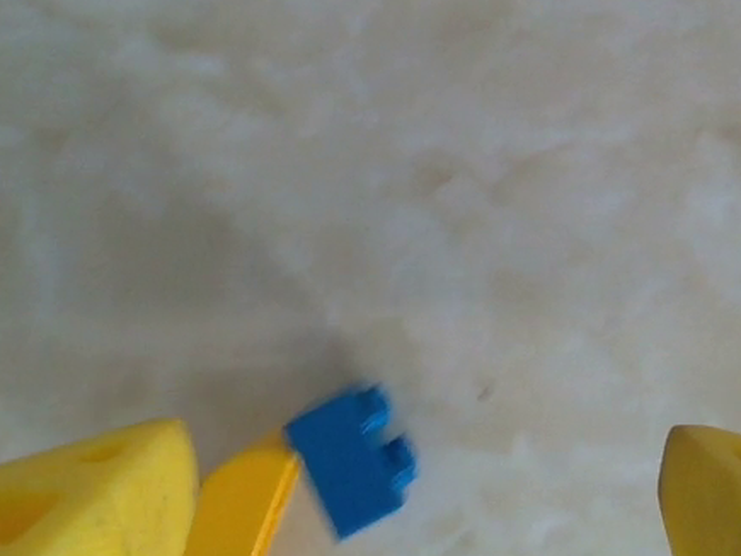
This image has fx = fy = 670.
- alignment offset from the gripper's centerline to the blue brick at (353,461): left by 1.9 centimeters, down by 5.7 centimeters
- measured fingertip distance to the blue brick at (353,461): 8.0 centimeters
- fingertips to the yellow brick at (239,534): 9.3 centimeters
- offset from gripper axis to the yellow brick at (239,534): left by 4.6 centimeters, down by 7.0 centimeters
